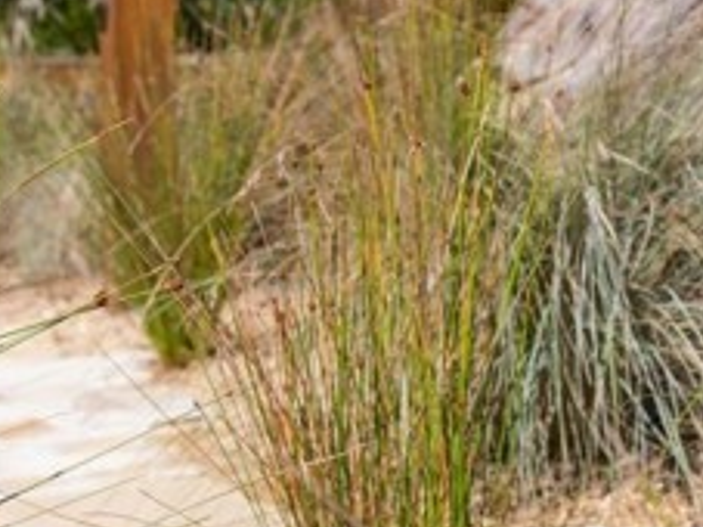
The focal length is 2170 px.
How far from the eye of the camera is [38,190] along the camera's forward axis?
631 cm

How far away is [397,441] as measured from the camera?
2.49 m

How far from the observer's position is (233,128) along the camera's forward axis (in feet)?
17.1

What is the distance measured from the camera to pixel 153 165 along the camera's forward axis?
526 centimetres

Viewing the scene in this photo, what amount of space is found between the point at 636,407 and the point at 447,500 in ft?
3.81

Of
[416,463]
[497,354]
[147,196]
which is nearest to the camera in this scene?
[416,463]

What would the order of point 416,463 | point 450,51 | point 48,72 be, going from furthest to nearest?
point 48,72 > point 450,51 > point 416,463

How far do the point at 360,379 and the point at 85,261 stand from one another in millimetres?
3448

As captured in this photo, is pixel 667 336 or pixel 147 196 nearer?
pixel 667 336

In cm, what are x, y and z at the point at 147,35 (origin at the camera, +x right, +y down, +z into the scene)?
(-53, -59, 566)

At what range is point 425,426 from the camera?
8.07 feet

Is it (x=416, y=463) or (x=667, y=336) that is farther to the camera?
(x=667, y=336)

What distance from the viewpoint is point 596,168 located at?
3.73 m

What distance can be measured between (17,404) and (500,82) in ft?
4.90

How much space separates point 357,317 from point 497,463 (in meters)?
0.94

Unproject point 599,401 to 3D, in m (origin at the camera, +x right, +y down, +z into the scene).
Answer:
(0.39, 0.22, 3.39)

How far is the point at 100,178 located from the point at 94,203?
0.73ft

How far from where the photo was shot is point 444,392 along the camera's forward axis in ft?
8.18

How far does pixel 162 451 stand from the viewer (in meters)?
4.13

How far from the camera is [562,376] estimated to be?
3.52 meters

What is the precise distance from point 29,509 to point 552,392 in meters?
1.00

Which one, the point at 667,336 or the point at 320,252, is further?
the point at 667,336

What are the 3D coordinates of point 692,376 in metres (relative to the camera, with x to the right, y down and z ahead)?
(0.55, 0.18, 3.49)
